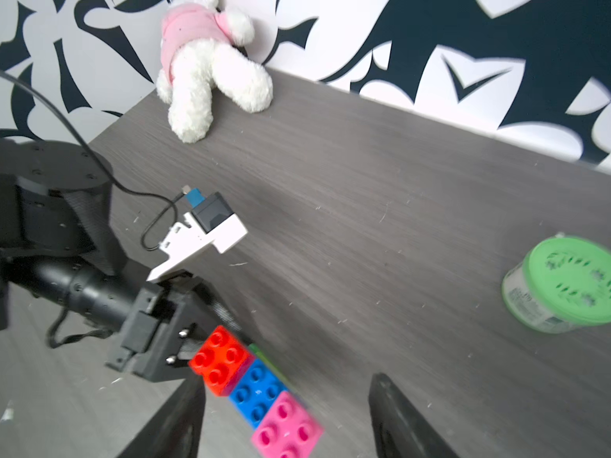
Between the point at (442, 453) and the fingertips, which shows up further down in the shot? In the shot, the point at (442, 453) appears further down.
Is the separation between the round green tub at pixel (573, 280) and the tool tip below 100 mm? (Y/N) N.
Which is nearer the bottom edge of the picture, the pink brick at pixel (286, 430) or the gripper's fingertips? The pink brick at pixel (286, 430) is closer to the bottom edge than the gripper's fingertips.
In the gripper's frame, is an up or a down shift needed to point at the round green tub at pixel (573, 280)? Go down.
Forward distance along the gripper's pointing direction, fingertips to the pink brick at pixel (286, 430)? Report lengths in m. Around 0.028 m forward.
